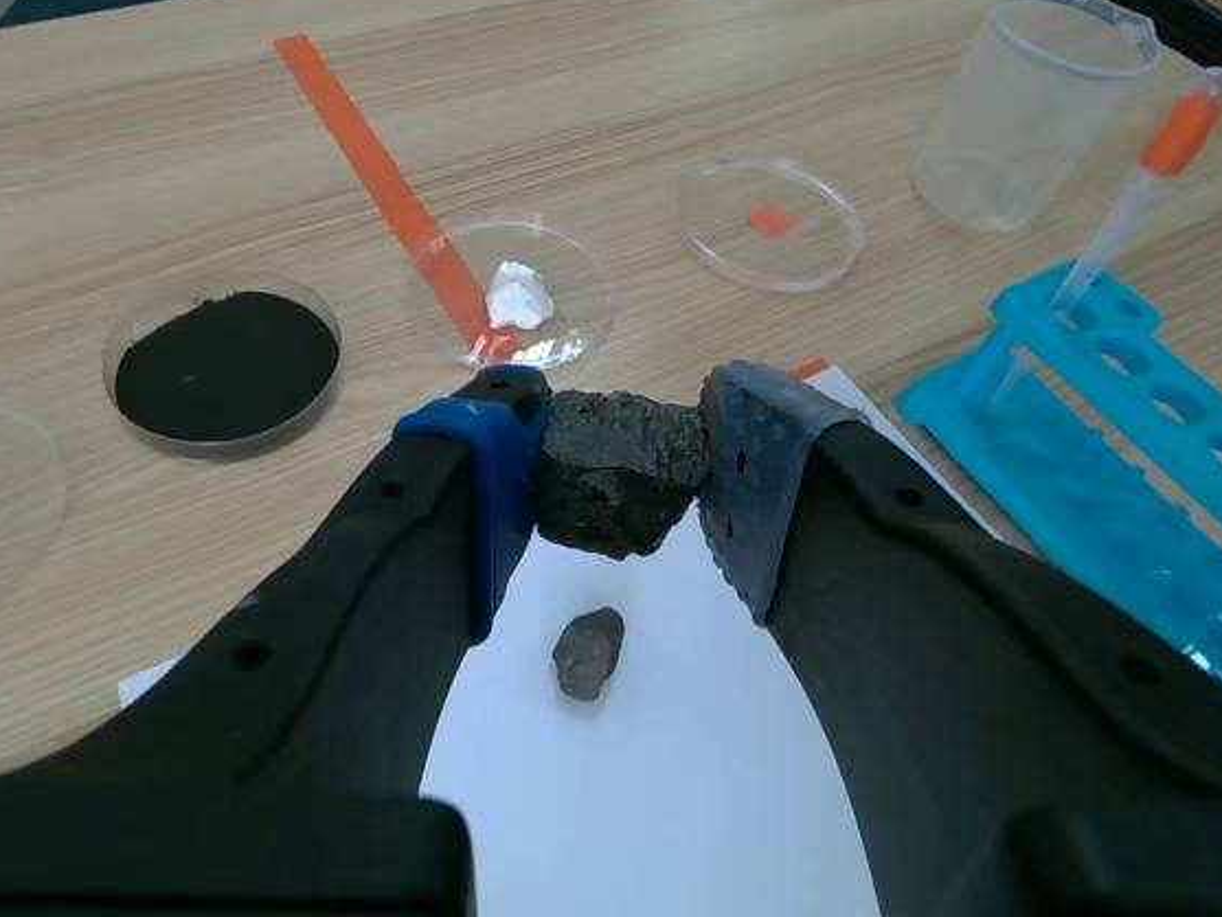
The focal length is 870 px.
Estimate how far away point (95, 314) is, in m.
0.346
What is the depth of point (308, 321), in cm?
35.0
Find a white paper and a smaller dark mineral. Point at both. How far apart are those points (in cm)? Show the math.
White paper: pixel (694, 766), depth ≈ 26.2 cm
Smaller dark mineral: pixel (589, 652), depth ≈ 26.2 cm
Difference in the image plane ≈ 4.8 cm
Depth difference = 26.2 − 26.2 = 0.0 cm
Total distance = √(difference in the image plane² + depth difference²) = √(4.8² + 0.0²) = 4.8 cm
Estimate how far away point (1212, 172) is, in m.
0.492
